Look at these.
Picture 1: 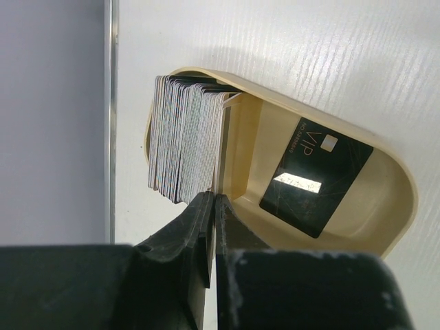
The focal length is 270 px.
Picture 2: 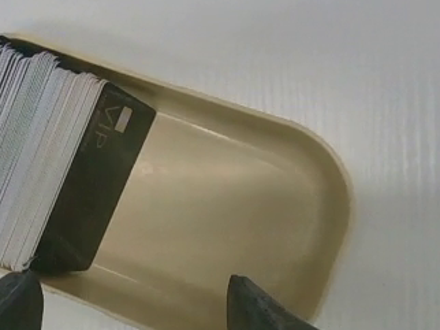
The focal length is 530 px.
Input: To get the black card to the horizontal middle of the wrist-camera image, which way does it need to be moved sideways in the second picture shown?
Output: right
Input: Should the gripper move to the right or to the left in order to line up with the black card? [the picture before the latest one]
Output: right
